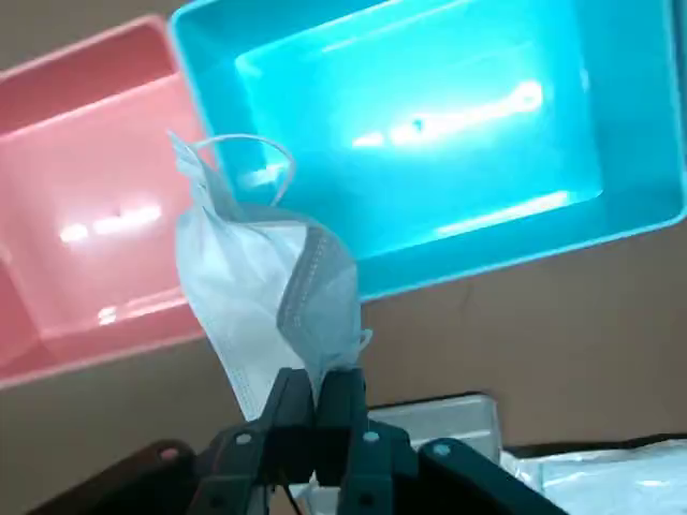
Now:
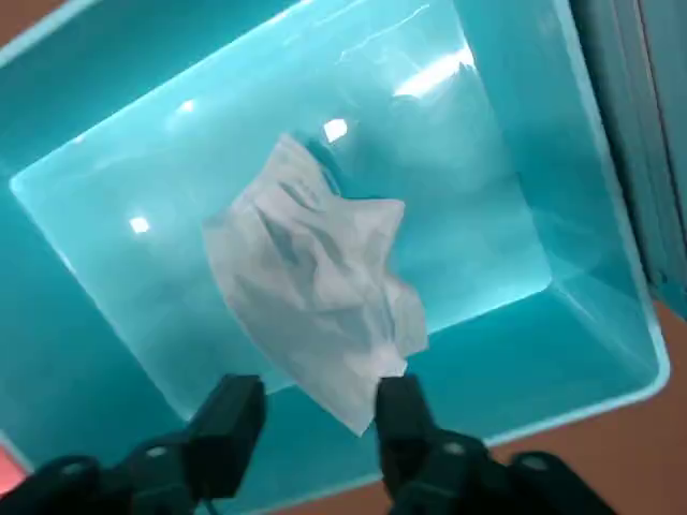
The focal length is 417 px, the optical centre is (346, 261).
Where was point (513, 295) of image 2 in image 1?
[573, 199]
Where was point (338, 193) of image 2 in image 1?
hidden
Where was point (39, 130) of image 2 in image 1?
[285, 20]
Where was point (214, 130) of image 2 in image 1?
[394, 46]
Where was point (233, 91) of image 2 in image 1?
[415, 22]
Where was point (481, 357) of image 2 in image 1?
[553, 224]
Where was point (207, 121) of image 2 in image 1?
[391, 39]
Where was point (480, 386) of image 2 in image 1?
[556, 232]
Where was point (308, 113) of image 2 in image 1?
[461, 45]
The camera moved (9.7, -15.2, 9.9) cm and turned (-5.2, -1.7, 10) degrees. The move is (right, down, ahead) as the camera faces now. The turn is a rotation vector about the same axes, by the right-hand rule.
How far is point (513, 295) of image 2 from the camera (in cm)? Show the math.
Same point in image 1: (573, 199)
Lens distortion: small
Without the rotation = (573, 199) rotated by (5.2, 1.7, -10) degrees = (576, 117)
Parallax in y = 117 − 295 = -178 px
Pixels from centre = 117 − 261 = -144 px
Depth = (focal length × move down − pixels from centre × move ahead) ÷ parallax = (417 × (-15.2) − (-144) × 9.9) ÷ (-178) = (-6338.4 − (-1425.6)) ÷ (-178) = -4912.8 ÷ (-178) = 27.6 cm
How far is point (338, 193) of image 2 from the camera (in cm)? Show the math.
Same point in image 1: hidden, so can't triangulate
Depth ≈ 26.0 cm
